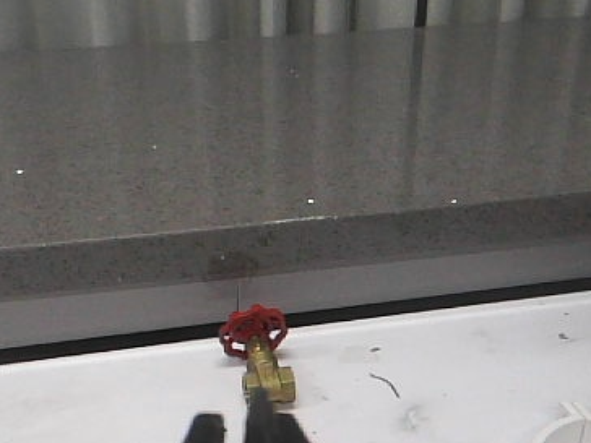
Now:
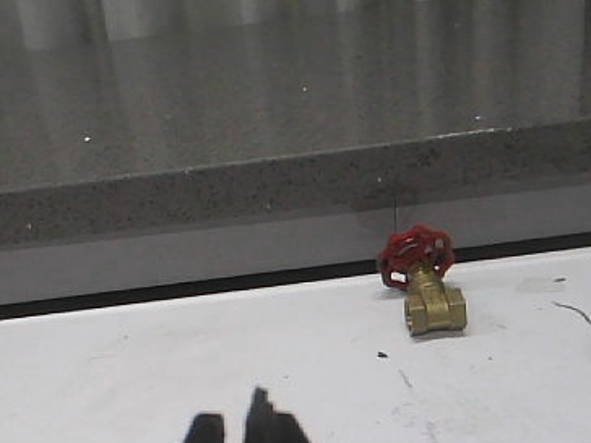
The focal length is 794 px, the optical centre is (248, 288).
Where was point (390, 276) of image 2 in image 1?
[230, 346]
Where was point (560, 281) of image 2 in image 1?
[375, 351]
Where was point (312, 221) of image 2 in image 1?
[160, 291]
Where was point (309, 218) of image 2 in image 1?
[157, 289]
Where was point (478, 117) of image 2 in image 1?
[311, 200]
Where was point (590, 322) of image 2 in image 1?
[397, 394]
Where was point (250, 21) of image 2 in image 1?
[101, 44]
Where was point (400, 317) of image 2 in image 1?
[238, 387]
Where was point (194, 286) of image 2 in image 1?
[46, 349]
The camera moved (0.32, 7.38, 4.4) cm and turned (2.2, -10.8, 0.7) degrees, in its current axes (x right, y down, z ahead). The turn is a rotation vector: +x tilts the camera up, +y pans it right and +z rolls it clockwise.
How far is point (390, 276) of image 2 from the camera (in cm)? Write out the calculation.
Same point in image 1: (230, 346)
Lens distortion: small
With the camera's turn undone = (230, 346) rotated by (-2.2, 10.8, -0.7) degrees = (382, 377)
Shift in y = 377 - 276 = 101 px
Pixels from centre = 377 - 288 = 89 px
Depth = (focal length * move down - pixels from centre * move ahead) / shift = (794 * 7.38 - 89 * 4.4) / 101 = (5859.72 - 391.6) / 101 = 5468.12 / 101 = 54.1 cm
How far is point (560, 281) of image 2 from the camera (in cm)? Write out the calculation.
Same point in image 1: (375, 351)
Lens distortion: small
With the camera's turn undone = (375, 351) rotated by (-2.2, 10.8, -0.7) degrees = (537, 383)
Shift in y = 383 - 281 = 102 px
Pixels from centre = 383 - 288 = 95 px
Depth = (focal length * move down - pixels from centre * move ahead) / shift = (794 * 7.38 - 95 * 4.4) / 102 = (5859.72 - 418) / 102 = 5441.72 / 102 = 53.4 cm
